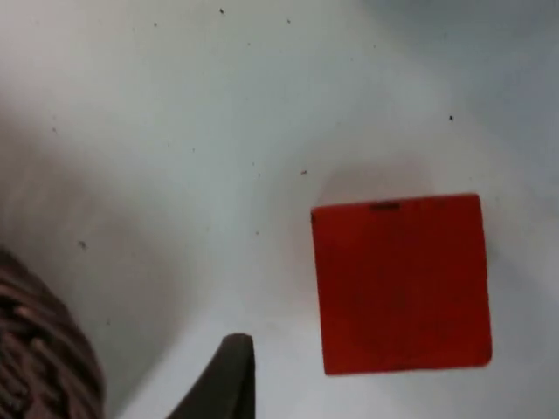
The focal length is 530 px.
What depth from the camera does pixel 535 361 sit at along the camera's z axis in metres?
0.202

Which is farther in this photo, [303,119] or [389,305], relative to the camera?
[303,119]

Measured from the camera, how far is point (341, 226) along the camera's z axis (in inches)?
6.28

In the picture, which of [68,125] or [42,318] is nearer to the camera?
[42,318]

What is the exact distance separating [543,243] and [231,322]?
0.401ft

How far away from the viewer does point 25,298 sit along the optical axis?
146mm

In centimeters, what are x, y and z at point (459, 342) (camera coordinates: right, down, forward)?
(5.3, 3.5, 15.8)

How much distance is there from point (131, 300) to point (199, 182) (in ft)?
0.176

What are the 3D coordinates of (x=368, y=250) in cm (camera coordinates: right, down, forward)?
(2.7, 0.8, 15.9)

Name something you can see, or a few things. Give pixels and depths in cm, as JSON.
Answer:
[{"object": "red cube", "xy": [401, 283], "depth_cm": 15.8}]

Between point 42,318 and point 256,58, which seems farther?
point 256,58

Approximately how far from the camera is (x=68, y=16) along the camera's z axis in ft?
0.689

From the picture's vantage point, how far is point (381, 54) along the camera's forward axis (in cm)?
20.5

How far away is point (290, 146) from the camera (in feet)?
0.677

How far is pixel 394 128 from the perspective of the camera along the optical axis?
0.205m

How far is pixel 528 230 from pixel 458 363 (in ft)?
0.235

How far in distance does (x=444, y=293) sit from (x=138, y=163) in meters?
0.124

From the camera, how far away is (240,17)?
207mm
